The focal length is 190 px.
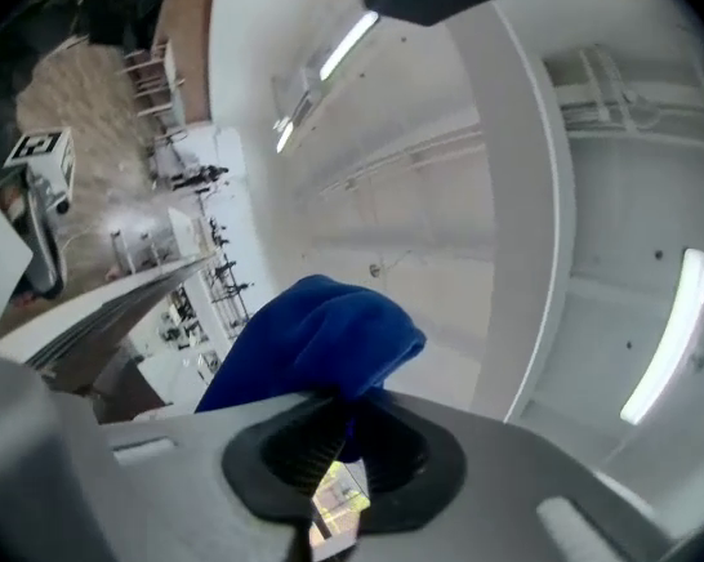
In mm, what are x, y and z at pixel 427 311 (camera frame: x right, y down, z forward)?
(1199, 475, 2952)

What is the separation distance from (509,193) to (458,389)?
3.13 meters

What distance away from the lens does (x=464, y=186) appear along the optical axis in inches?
76.68

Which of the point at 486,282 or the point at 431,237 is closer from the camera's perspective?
the point at 486,282

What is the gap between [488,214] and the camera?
1.84m

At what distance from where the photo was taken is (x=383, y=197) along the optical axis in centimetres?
299.9

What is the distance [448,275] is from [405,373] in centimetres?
216.8

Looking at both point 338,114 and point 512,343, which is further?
point 338,114

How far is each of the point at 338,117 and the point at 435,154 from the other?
7.351 ft

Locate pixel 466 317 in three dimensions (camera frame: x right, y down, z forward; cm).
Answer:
(156.7, 49.3, 242.2)

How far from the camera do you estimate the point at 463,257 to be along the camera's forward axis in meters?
2.24

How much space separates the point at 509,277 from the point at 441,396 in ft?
10.46

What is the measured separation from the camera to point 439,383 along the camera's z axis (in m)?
2.91

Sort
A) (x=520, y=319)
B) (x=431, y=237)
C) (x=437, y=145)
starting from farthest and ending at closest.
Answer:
(x=431, y=237)
(x=437, y=145)
(x=520, y=319)

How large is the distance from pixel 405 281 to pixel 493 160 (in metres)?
2.70

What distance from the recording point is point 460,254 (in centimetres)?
226.5

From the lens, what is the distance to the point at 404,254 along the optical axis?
118.77 inches

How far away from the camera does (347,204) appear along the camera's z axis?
3.73 meters

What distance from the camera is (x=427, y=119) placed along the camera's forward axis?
1905 mm

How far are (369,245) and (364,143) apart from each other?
69.75 inches

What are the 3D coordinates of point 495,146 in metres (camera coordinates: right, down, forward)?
(0.466, -0.445, 0.482)

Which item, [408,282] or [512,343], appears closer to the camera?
[512,343]

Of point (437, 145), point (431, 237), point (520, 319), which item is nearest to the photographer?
point (520, 319)
